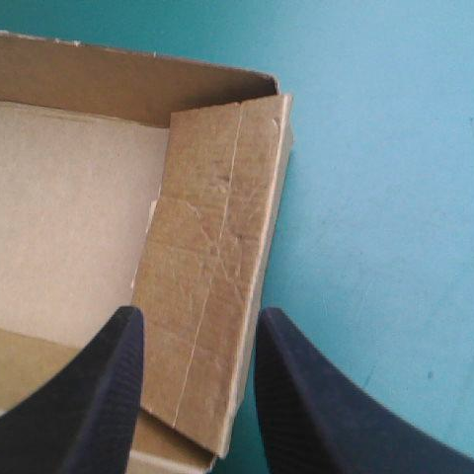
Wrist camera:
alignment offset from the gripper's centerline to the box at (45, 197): Left by 4 inches, then down by 2 inches
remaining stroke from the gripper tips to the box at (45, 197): 10 inches
